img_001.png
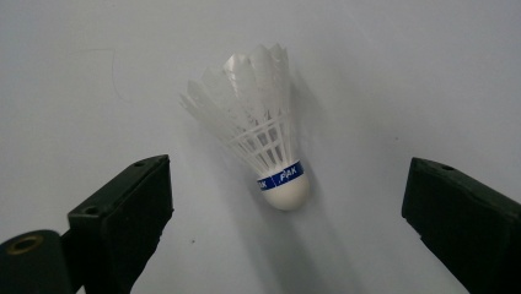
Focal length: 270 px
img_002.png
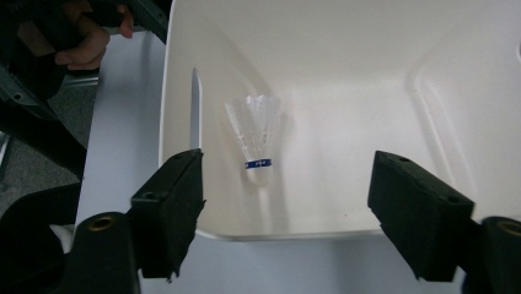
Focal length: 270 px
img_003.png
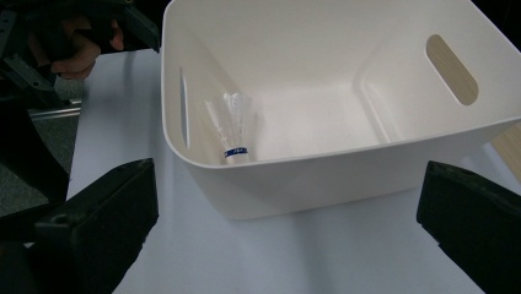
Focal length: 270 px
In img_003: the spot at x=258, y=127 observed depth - 33.8 cm
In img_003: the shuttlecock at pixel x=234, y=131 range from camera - 29.2 cm
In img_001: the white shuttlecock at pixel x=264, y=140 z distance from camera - 13.2 cm
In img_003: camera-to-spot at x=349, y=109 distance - 35.1 cm
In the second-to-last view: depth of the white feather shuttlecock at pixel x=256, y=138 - 25.0 cm
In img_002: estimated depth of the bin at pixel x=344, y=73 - 29.6 cm
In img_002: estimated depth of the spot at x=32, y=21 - 21.8 cm
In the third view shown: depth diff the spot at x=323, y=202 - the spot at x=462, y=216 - 18.3 cm
